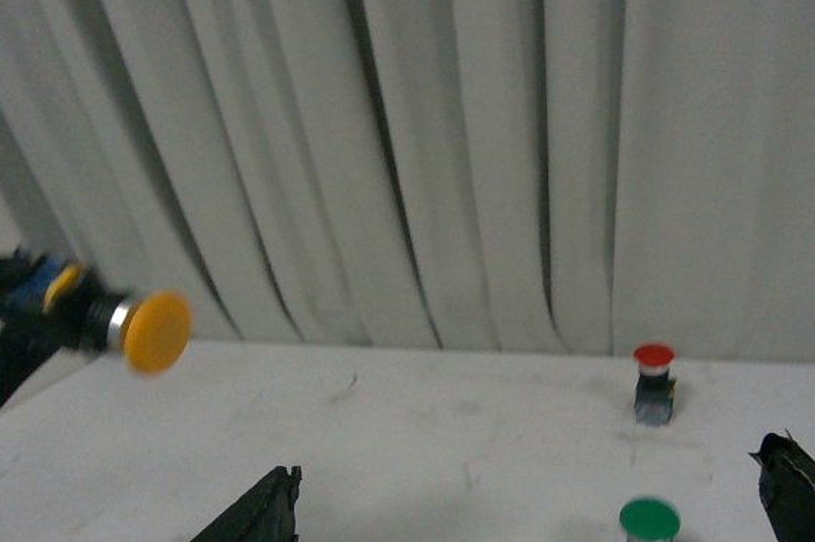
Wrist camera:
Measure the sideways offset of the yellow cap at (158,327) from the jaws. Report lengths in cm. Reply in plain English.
From here, 13.6 cm to the left.
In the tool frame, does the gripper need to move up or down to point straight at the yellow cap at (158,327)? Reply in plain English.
Move down.
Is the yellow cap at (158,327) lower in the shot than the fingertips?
No.
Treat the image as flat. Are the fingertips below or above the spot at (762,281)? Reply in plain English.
In the image, the fingertips are below the spot at (762,281).
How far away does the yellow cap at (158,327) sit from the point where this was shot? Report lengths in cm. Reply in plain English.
It's roughly 24.0 cm from the lens.
